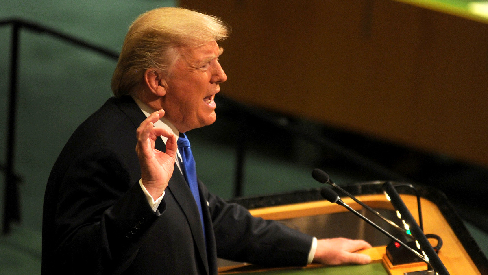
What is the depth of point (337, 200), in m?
8.881
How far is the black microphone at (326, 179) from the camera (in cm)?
897.5
